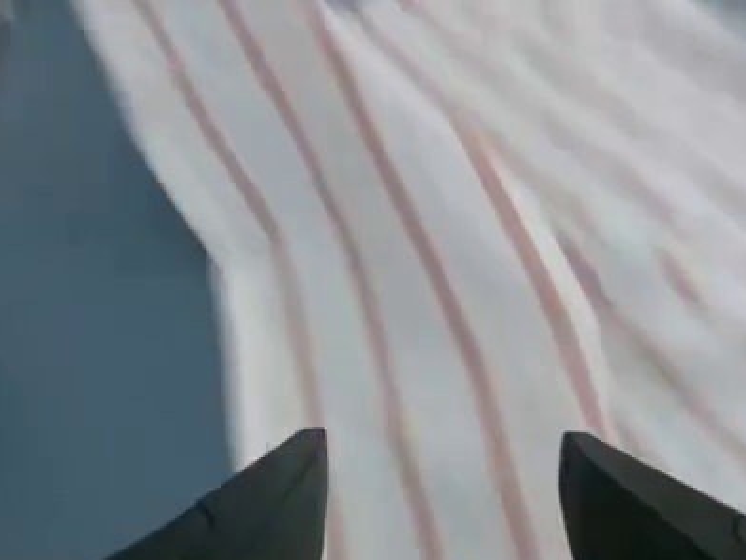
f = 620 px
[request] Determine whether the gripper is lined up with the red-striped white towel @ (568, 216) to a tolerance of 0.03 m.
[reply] no
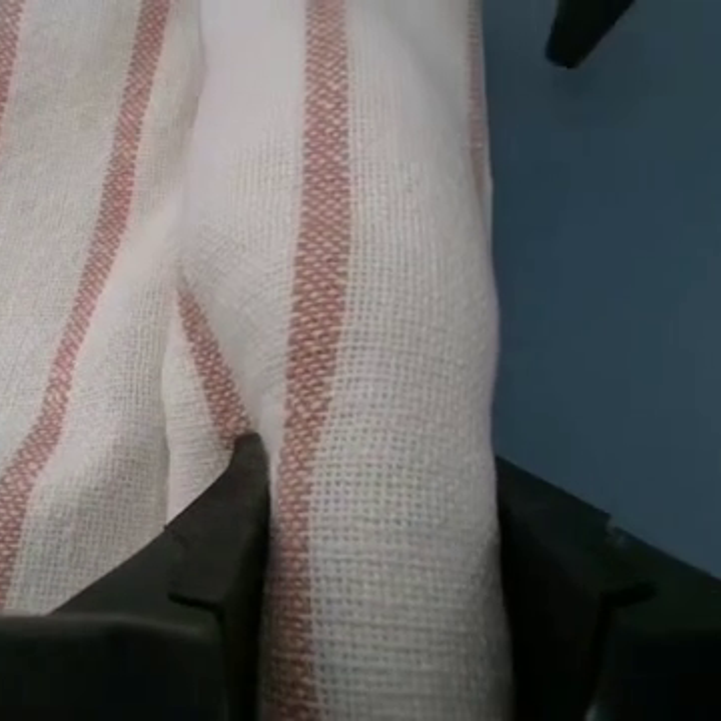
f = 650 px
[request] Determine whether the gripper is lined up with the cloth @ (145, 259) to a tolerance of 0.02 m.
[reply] no
